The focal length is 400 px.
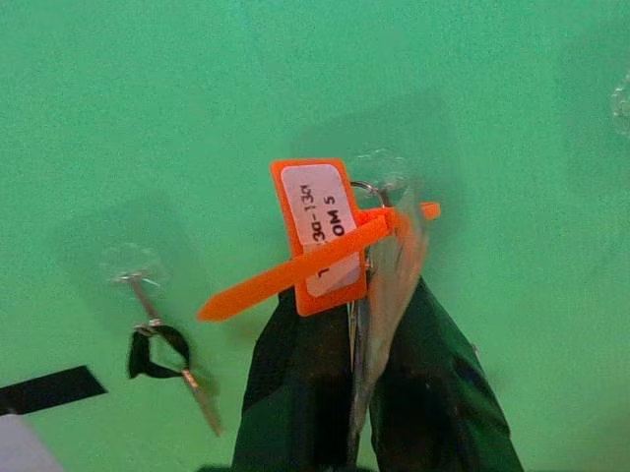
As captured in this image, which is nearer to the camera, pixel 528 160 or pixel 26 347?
pixel 528 160

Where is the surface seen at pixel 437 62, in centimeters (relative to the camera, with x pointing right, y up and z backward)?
(4.0, 5.7, -13.2)

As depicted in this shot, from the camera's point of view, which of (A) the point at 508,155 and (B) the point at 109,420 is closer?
(A) the point at 508,155

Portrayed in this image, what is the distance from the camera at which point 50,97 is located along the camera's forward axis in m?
0.136

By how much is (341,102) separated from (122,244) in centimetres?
10.1

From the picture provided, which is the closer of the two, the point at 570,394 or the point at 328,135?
the point at 328,135

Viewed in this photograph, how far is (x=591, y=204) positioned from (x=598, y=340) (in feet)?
0.211

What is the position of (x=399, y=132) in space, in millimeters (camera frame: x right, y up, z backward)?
(29, 37, -142)

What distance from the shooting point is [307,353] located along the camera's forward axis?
0.065 meters

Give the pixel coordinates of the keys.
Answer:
[379, 285]

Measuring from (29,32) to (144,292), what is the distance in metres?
0.100

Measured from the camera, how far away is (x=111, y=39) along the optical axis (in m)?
0.130

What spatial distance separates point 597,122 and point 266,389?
0.143 metres

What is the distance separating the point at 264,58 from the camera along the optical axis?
13.3cm

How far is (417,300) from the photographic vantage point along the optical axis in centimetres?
7.1

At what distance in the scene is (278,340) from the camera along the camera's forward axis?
0.227 ft

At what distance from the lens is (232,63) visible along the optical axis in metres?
0.134

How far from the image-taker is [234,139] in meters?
0.144
